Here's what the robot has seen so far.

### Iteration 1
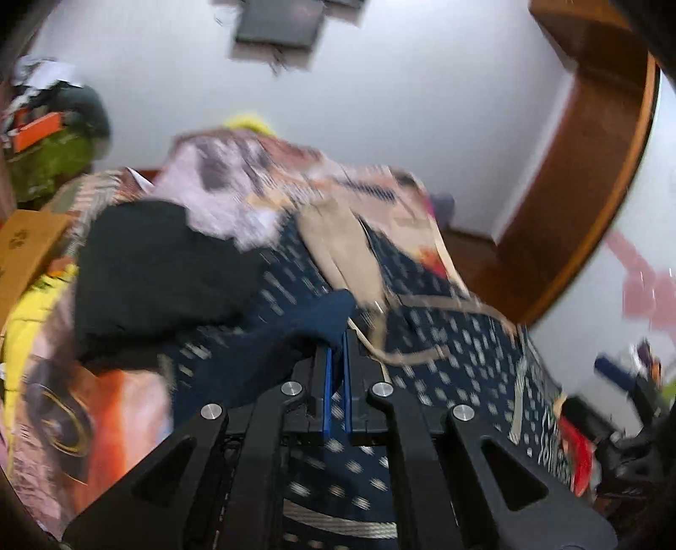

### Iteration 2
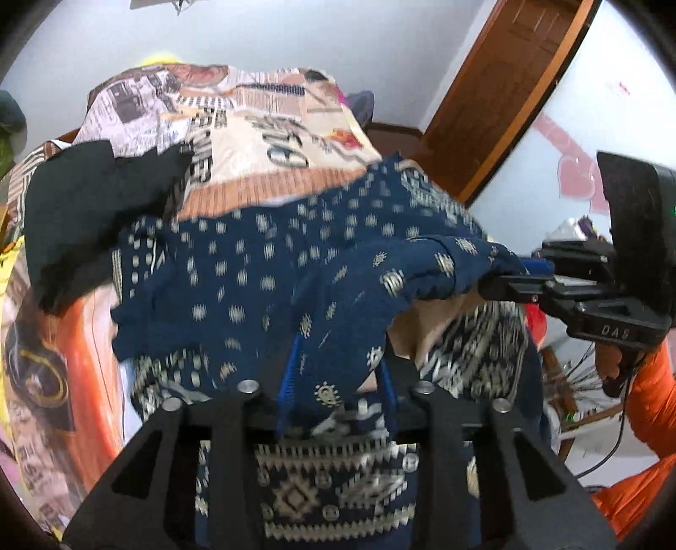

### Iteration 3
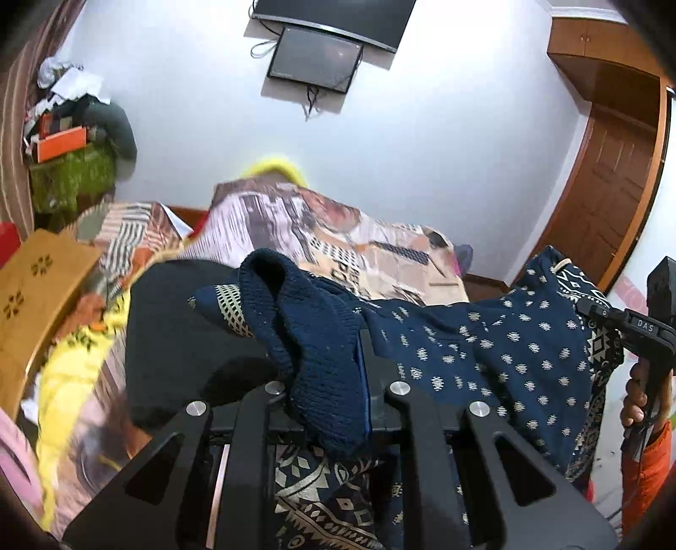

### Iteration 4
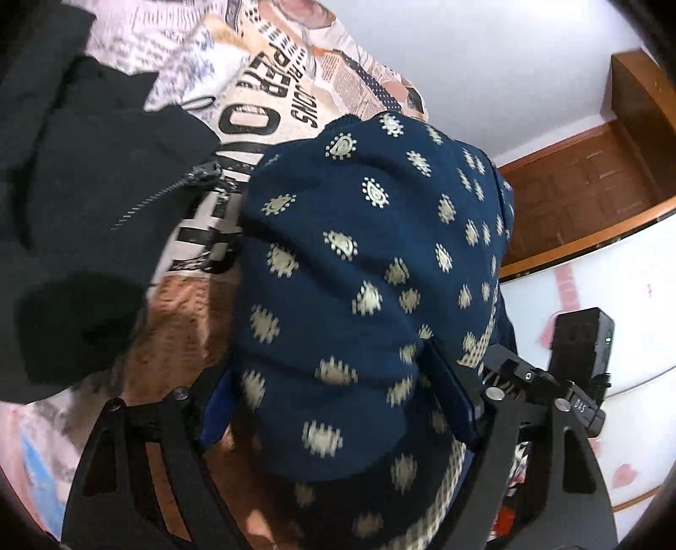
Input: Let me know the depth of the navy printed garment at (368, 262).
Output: 84 millimeters
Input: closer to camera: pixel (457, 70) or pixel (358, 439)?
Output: pixel (358, 439)
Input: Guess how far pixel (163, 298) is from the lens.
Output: 102 millimeters
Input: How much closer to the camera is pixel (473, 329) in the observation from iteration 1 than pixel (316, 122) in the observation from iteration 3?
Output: 872 millimeters
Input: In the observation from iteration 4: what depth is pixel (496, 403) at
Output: 62 millimeters
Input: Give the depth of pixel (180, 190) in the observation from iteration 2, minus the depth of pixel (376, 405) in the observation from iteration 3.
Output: 227 millimeters
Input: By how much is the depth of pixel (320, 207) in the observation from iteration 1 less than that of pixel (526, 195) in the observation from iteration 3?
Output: 1245 millimeters
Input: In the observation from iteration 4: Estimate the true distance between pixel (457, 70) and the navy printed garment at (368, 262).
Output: 1570 millimeters
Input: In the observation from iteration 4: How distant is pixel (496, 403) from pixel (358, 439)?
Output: 46 millimeters
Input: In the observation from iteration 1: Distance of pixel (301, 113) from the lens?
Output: 1184 millimeters
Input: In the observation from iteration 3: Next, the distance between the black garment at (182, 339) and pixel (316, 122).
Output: 1252 millimeters
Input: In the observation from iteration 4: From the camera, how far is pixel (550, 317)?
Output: 923 millimeters
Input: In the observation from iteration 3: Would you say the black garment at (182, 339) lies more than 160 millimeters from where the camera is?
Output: yes
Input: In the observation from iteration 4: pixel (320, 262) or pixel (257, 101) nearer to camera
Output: pixel (320, 262)
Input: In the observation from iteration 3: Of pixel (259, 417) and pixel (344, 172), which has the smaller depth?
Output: pixel (259, 417)
